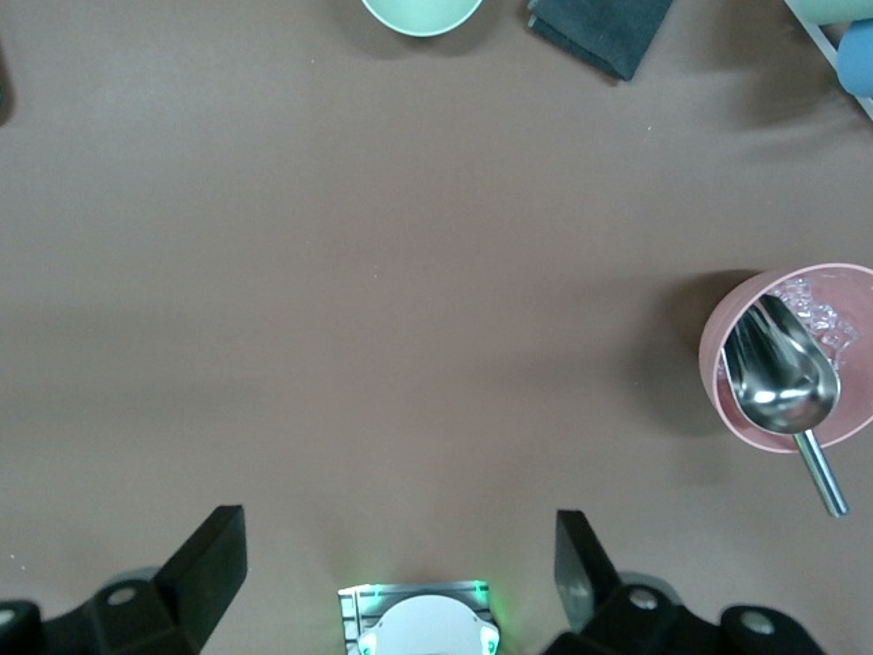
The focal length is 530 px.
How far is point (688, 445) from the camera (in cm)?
63.0
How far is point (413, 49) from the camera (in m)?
0.489
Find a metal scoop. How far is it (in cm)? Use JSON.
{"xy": [786, 363], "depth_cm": 54.0}
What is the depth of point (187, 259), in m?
0.542
